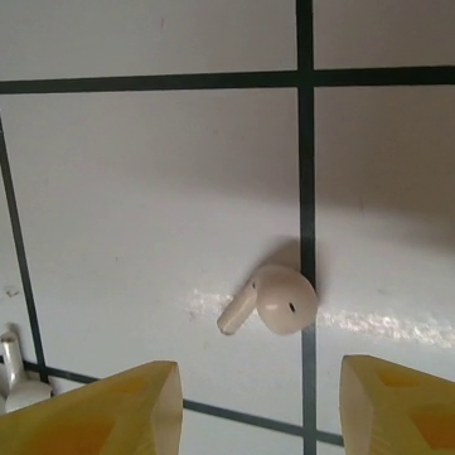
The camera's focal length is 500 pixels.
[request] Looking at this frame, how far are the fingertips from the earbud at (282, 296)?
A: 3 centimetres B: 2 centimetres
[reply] A
